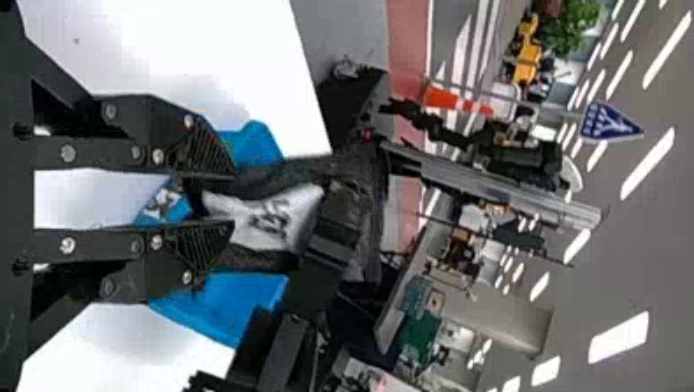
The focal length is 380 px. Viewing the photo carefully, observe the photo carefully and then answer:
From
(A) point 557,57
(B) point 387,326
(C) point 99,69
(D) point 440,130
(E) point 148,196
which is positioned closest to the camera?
(C) point 99,69

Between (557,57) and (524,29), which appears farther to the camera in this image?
(557,57)

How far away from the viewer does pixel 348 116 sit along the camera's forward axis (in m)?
1.89

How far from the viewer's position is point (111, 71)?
0.35 m

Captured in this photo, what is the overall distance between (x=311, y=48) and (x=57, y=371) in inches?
71.10

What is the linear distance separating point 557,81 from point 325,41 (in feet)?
36.18

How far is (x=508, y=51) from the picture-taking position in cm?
868.7

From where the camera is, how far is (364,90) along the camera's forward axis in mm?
1978

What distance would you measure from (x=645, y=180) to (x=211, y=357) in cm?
579.9

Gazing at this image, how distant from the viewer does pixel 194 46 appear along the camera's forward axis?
0.42 m

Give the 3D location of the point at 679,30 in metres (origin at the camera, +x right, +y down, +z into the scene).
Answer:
(4.925, -2.455, 5.525)

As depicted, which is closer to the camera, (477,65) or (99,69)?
(99,69)

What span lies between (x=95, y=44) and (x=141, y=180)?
14.2 centimetres

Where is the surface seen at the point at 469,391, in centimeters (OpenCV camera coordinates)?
(262.3, 416.5, 797.7)

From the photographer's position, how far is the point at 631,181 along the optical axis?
5.12 meters

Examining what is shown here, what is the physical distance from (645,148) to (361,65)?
5061 millimetres

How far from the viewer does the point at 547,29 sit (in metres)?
9.91

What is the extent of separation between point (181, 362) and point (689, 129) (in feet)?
17.91

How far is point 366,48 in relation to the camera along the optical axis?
2.49 meters

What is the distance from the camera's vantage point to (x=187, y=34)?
40.9cm

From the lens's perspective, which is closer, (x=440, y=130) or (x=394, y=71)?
(x=440, y=130)

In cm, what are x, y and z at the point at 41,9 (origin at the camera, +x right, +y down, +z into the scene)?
(-23.3, -14.2, 29.3)

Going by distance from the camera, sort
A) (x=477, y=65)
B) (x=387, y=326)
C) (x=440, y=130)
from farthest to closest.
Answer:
(x=477, y=65) → (x=387, y=326) → (x=440, y=130)
